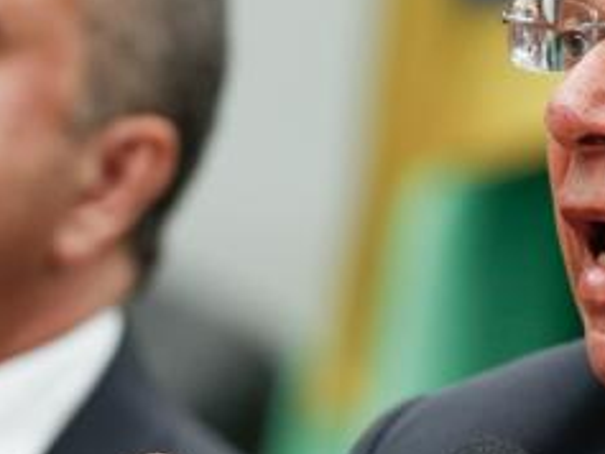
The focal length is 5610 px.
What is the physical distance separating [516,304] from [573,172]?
17.9 feet

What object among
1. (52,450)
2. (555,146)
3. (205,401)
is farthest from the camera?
(205,401)

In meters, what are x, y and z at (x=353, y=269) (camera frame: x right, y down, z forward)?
(0.10, 0.09, 11.34)

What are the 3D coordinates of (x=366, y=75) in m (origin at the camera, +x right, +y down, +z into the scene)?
(0.13, -0.31, 11.62)

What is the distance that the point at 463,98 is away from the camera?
1087 cm

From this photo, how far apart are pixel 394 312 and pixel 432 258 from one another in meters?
0.15

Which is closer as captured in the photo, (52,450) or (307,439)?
(52,450)

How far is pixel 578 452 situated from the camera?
5.77 metres

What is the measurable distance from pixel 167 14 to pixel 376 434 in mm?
1313

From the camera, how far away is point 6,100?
6929mm

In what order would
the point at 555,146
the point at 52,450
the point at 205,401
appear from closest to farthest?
1. the point at 555,146
2. the point at 52,450
3. the point at 205,401

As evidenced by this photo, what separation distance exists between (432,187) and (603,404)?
546cm

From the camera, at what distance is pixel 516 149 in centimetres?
1066

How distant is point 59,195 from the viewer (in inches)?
276

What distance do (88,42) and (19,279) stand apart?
0.32m

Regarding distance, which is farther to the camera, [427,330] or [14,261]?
[427,330]

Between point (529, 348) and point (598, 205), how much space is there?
5539 millimetres

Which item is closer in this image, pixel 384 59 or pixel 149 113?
pixel 149 113

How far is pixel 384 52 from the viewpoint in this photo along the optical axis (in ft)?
36.6

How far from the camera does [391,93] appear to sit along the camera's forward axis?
36.3 ft

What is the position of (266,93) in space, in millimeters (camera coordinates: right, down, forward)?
(-78, -294, 12295)

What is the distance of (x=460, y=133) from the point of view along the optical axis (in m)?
10.8

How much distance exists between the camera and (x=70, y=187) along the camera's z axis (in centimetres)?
704
